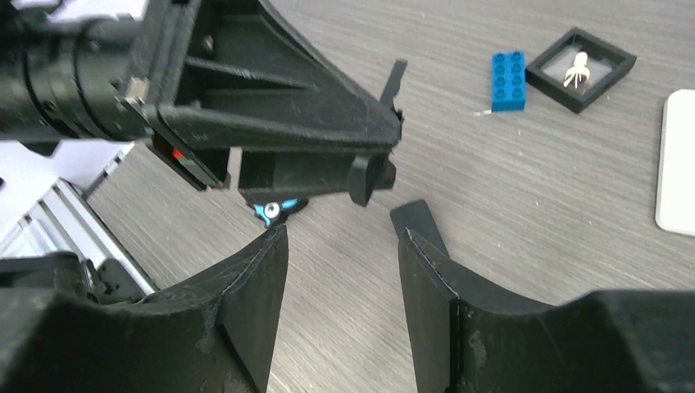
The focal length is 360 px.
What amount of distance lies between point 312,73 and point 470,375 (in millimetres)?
115

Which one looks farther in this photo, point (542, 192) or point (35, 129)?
point (542, 192)

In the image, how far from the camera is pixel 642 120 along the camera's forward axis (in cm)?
32.6

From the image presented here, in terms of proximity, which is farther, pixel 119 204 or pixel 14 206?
pixel 14 206

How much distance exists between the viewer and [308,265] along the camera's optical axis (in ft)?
1.219

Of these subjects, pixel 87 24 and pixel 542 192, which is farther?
pixel 542 192

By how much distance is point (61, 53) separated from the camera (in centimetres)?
14.9

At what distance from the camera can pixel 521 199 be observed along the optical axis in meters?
0.331

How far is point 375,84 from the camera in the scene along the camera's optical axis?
0.442 m

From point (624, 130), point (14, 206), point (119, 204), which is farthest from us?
point (14, 206)

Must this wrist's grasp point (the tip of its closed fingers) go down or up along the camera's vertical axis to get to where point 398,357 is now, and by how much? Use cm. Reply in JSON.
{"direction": "down", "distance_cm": 12.3}

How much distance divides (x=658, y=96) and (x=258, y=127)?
390 mm

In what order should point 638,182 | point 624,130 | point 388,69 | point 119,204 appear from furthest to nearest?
point 119,204 → point 388,69 → point 624,130 → point 638,182

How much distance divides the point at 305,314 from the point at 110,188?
374 millimetres

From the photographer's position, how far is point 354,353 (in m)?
0.322

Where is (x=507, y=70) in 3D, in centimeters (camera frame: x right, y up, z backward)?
(16.6, 13.4, -37.0)

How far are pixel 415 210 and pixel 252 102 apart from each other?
243 mm

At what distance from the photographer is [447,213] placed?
1.142ft

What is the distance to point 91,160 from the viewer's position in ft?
1.827

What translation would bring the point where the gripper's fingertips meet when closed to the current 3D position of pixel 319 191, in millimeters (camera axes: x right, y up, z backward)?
(-12, 20, -24)

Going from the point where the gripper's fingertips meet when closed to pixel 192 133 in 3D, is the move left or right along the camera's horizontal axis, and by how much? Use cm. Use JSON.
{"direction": "left", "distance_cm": 5.3}

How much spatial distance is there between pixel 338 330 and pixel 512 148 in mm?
247

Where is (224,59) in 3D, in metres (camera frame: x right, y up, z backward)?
(-0.050, 0.055, -0.140)

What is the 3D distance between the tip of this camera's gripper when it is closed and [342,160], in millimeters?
43

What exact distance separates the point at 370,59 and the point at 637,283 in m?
0.368

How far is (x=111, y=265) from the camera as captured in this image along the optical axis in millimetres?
442

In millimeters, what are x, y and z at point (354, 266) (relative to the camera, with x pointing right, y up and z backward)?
(5, -69, -356)
